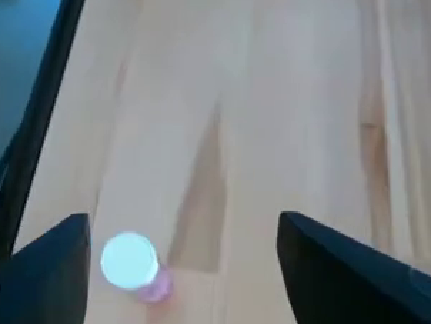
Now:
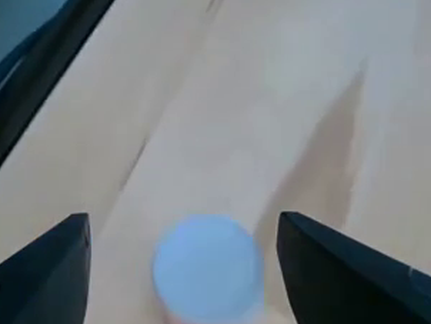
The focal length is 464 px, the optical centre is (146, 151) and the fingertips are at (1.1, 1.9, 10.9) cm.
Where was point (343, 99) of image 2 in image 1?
[209, 136]
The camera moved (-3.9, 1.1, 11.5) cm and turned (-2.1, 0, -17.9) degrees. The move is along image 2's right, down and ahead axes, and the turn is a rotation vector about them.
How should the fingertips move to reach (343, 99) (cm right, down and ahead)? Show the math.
Same point in image 1: (209, 136)
Lens distortion: small
Corrected for the turn = (209, 136) rotated by (2.1, 0, 17.9) degrees = (213, 139)
Disparity in x = 213 - 343 = -130 px
Pixels from centre = 213 - 146 = 67 px
Depth = (focal length * move right - pixels from centre * move ahead) / disparity = (464 * (-3.9) - 67 * 11.5) / (-130) = (-1809.6 - 770.5) / (-130) = -2580.1 / (-130) = 19.8 cm
Right of the camera = (x - centre x) * depth / focal length = (343 - 146) * 19.8 / 464 = 8.4 cm
Down from the camera = (y - centre y) * depth / focal length = (99 - 151) * 19.8 / 464 = -2.2 cm
Offset = (right, down, depth) - fingertips = (8.4, -2.2, 19.8) - (1.1, 1.9, 10.9) = (7.3, -4.1, 8.9) cm
Between the fingers? no
